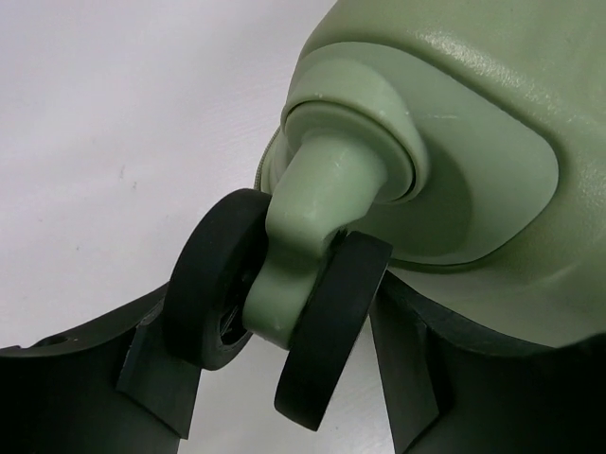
The depth of the black wheel near (335, 314) is 9.3 cm.
The span of the black wheel near (335, 314) from edge to edge is 1.5 cm.
The true length of the black wheel near (335, 314), not its pixel size, is 5.3 cm.
